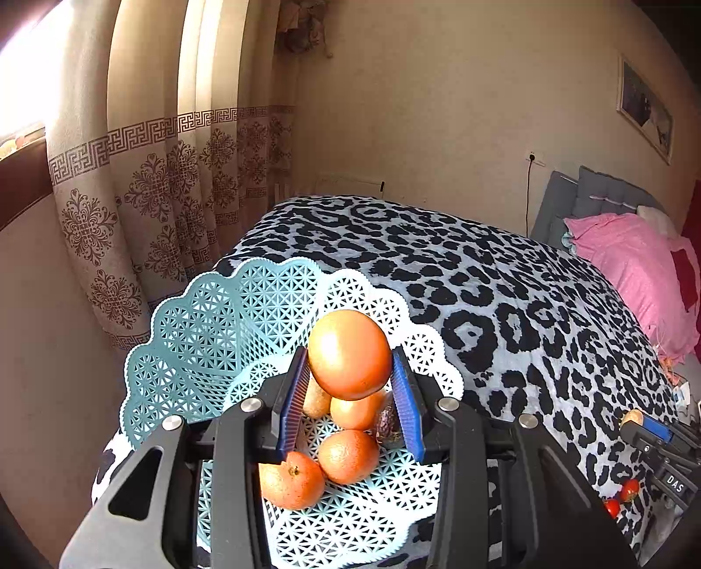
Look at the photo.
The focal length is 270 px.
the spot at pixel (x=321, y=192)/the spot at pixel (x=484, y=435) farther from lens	the spot at pixel (x=321, y=192)
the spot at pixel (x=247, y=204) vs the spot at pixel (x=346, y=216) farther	the spot at pixel (x=247, y=204)
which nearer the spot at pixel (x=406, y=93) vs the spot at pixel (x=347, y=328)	the spot at pixel (x=347, y=328)
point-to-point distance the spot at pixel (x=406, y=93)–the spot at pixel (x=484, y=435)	1616 mm
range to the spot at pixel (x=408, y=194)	1552 mm
